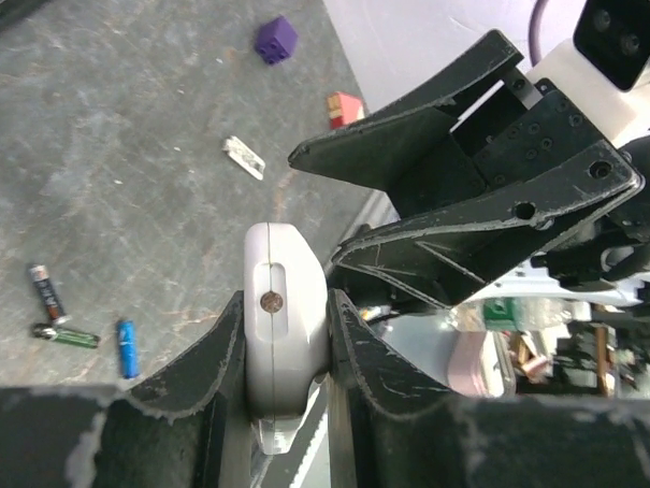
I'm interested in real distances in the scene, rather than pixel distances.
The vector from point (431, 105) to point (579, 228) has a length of 8.6 cm.
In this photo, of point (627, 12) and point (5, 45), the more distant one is point (5, 45).
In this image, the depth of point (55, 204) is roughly 31.4 cm.
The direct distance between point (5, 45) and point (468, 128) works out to 30.7 cm.
